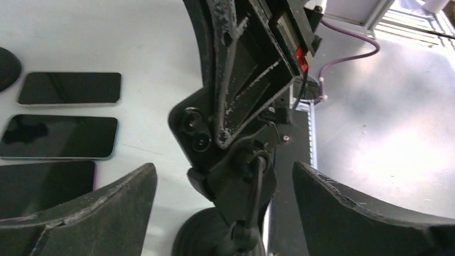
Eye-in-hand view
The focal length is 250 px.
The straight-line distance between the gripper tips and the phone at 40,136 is 12.6 in.
